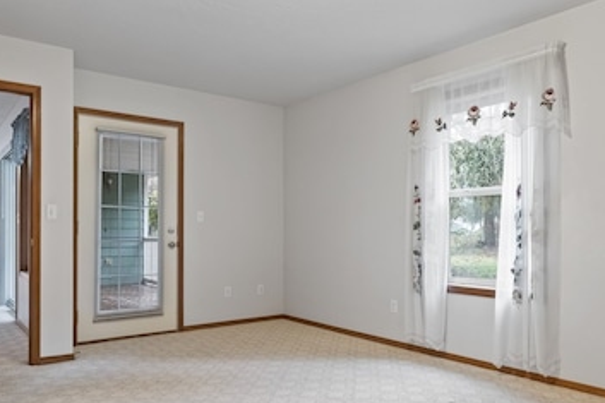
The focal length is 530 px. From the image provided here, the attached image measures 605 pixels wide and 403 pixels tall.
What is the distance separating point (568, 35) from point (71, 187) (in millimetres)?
3847

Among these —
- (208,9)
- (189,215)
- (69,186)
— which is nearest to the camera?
(208,9)

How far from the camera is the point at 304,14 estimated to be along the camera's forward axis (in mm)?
3697

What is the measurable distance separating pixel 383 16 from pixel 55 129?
2654 millimetres

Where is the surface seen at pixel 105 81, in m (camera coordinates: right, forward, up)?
(-1.84, 5.13, 1.10)

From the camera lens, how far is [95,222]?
505cm

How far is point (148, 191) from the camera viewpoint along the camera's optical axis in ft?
17.7

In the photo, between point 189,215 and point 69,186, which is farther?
point 189,215

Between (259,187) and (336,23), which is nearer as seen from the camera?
(336,23)

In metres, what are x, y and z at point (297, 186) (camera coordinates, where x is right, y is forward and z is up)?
(-0.05, 6.06, 0.16)

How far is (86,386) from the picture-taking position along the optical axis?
11.3 ft

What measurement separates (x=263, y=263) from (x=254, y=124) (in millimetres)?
1582

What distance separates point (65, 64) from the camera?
4384 millimetres

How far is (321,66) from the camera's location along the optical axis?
4800 millimetres

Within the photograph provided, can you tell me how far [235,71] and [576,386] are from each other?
3.78 m

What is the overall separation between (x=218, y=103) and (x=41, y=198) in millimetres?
2247

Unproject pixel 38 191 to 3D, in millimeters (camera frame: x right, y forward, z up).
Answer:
(-2051, 4200, 65)

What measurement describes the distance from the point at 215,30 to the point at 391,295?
2.68 metres

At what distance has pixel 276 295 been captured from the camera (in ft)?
20.2

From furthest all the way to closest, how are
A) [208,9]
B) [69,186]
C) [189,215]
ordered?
1. [189,215]
2. [69,186]
3. [208,9]

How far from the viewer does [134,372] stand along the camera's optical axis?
3.79m

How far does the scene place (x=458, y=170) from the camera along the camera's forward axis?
4.36 meters
